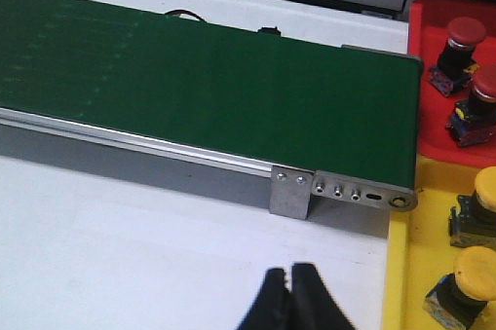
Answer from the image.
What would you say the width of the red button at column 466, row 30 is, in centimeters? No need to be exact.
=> ~4 centimeters.
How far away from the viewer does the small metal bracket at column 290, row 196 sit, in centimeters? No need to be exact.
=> ~40 centimeters.
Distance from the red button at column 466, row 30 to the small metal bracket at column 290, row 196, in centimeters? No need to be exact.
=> ~24 centimeters.
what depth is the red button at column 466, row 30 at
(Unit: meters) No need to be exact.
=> ~0.47 meters.
